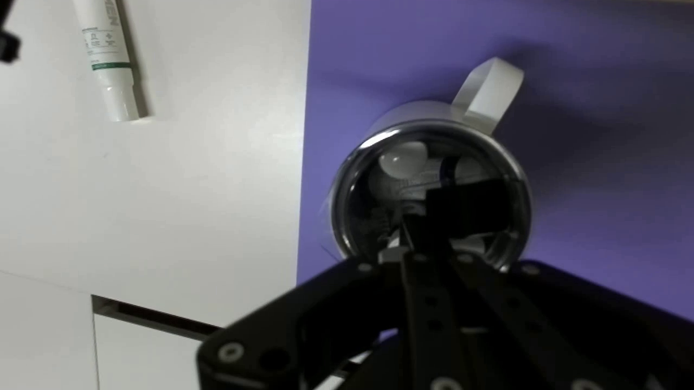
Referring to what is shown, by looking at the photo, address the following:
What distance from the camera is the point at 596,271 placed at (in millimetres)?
265

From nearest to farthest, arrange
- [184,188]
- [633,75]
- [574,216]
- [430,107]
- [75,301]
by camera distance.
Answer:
[430,107]
[633,75]
[574,216]
[184,188]
[75,301]

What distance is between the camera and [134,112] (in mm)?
273

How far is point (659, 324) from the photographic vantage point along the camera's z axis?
97 millimetres

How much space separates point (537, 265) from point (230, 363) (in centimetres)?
9.2

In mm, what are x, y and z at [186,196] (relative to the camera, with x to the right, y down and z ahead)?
(-122, 0, 300)

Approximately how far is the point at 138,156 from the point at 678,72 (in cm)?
34.9

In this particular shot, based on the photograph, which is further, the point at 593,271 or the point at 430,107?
the point at 593,271

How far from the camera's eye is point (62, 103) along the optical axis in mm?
292

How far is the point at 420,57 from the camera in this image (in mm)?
240

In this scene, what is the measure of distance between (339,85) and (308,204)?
8.5 centimetres

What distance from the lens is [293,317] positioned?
0.319 ft

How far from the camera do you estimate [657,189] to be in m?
0.242

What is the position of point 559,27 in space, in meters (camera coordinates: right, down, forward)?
(0.118, -0.095, 0.223)

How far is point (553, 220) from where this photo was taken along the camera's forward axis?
25.8 cm

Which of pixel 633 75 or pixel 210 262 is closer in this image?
pixel 633 75

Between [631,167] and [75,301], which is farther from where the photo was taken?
[75,301]

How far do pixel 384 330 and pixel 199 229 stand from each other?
0.220 metres

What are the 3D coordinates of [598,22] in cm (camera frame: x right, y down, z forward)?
(13.7, -9.6, 21.9)

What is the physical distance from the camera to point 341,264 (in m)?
0.123

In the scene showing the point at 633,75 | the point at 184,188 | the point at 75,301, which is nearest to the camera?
the point at 633,75

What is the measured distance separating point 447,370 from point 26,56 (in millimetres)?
352

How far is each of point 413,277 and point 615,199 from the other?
20.0 cm
